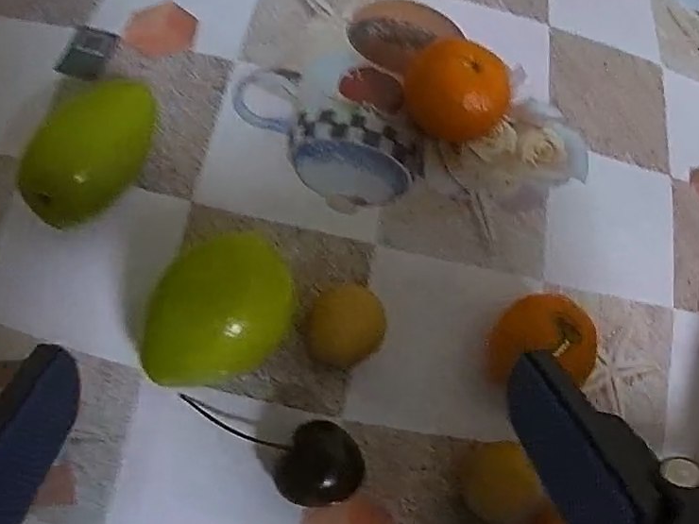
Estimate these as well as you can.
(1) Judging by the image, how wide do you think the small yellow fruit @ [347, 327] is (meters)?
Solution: 0.028m
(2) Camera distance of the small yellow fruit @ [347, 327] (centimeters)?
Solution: 16.9cm
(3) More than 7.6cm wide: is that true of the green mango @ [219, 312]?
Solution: no
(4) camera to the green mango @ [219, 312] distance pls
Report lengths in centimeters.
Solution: 15.6cm
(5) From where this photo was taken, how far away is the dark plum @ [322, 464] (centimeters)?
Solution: 15.5cm
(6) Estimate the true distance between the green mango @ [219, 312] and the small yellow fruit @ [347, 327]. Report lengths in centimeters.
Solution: 3.9cm
